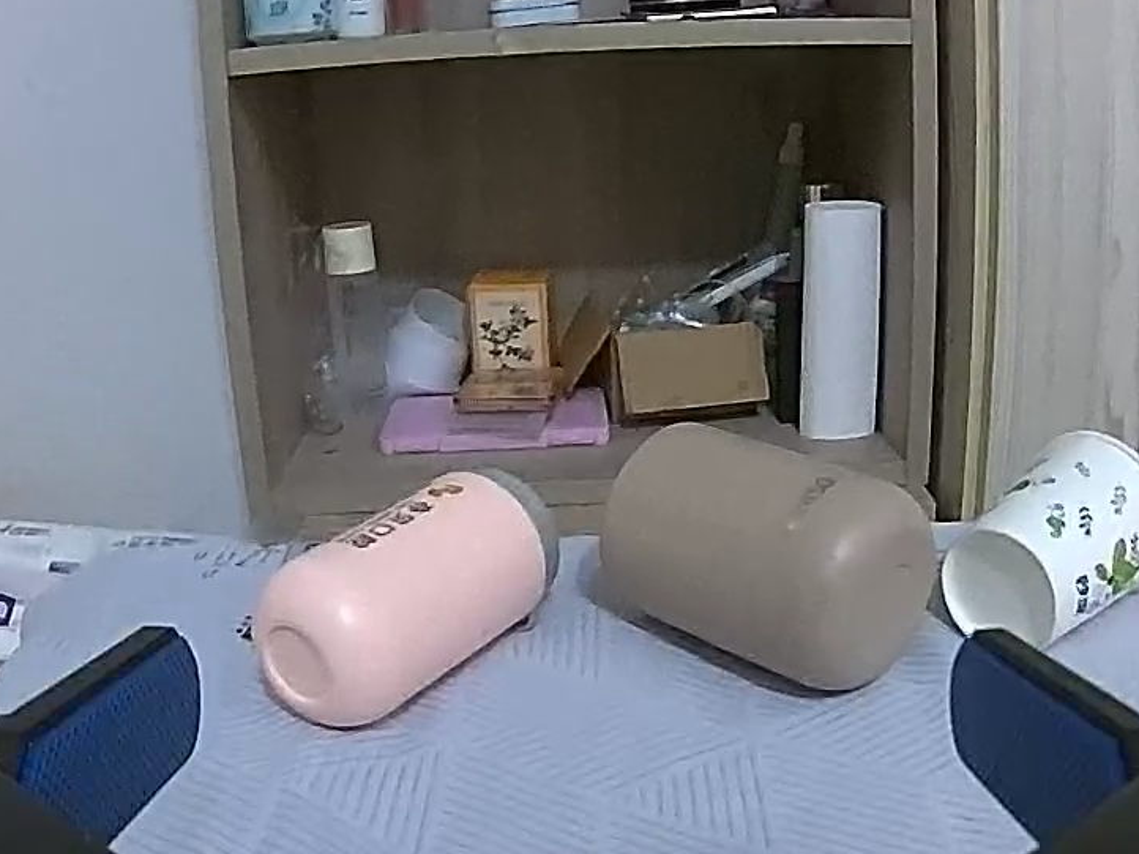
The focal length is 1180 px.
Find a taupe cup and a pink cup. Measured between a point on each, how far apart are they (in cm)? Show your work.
Taupe cup: pixel (761, 551), depth ≈ 38.4 cm
Pink cup: pixel (399, 597), depth ≈ 38.2 cm
Offset in the image plane ≈ 12.0 cm
Depth offset = 38.4 − 38.2 = 0.2 cm
Straight-line distance = √(offset in the image plane² + depth offset²) = √(12.0² + 0.2²) = 12.0 cm
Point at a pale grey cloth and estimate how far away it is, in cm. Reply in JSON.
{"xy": [614, 813], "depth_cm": 33.6}
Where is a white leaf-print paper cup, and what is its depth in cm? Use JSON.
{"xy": [1064, 531], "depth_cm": 39.5}
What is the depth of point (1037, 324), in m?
0.73
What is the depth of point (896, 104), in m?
0.79
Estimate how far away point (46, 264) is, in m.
1.14
